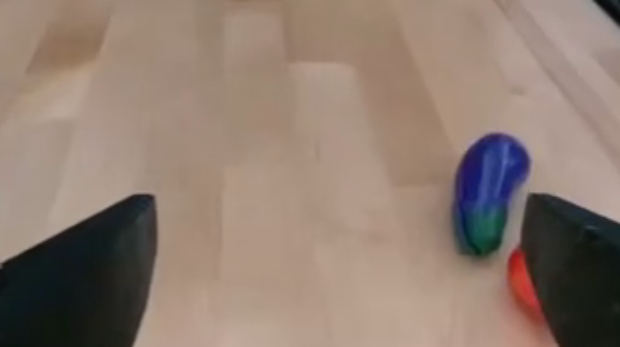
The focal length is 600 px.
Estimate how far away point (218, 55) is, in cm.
44.5
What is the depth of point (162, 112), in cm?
39.1
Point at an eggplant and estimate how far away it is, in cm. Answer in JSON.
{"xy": [493, 164], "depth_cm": 31.5}
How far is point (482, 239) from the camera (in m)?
0.295
